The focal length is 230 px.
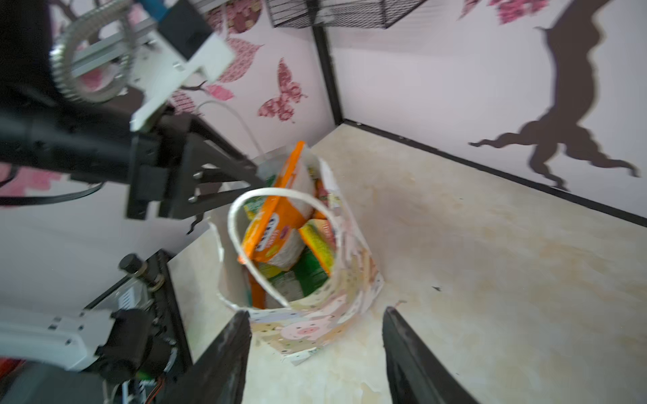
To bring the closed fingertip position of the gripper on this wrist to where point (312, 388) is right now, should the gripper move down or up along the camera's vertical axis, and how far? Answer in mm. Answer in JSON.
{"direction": "down", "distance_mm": 235}

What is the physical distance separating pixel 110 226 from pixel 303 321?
2.067 feet

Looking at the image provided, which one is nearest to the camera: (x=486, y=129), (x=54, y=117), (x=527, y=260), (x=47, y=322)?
(x=54, y=117)

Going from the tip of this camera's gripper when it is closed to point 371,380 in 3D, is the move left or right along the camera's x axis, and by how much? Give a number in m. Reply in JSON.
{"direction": "right", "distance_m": 0.085}

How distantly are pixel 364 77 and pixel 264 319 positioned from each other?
2.289 feet

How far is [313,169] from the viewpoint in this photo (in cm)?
30.4

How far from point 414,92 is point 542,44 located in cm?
25.4

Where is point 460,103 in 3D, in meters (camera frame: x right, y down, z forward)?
(0.343, -0.200, 0.533)

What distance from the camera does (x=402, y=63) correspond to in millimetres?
587

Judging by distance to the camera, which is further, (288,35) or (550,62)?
(288,35)

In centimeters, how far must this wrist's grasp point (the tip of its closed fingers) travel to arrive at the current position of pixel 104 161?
18.5

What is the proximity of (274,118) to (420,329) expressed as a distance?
0.658 metres

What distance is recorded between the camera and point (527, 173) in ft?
1.660

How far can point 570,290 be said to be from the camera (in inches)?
13.57

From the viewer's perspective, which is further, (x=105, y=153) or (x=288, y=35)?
(x=288, y=35)

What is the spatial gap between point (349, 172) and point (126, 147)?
0.557 m

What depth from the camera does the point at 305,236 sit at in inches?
11.00

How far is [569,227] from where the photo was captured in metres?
0.402

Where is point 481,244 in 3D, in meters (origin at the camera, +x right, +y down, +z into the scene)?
(0.313, 0.088, 0.427)

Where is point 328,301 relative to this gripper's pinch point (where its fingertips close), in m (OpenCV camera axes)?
(0.012, 0.050, 0.131)

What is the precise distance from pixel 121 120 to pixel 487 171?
2.224 feet

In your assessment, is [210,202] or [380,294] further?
[380,294]

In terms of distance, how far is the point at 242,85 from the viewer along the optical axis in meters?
0.652

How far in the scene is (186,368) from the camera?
433 millimetres

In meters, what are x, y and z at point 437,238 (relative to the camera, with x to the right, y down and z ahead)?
(0.248, 0.084, 0.458)

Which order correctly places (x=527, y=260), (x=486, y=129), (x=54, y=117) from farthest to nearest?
(x=486, y=129)
(x=527, y=260)
(x=54, y=117)

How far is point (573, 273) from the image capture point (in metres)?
0.357
